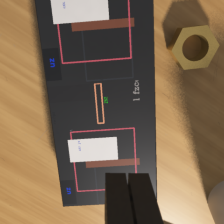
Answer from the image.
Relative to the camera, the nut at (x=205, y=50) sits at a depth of 0.225 m.
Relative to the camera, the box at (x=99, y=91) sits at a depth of 0.205 m.
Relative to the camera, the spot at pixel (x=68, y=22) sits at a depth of 0.190 m.
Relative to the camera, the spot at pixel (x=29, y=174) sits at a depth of 0.267 m.
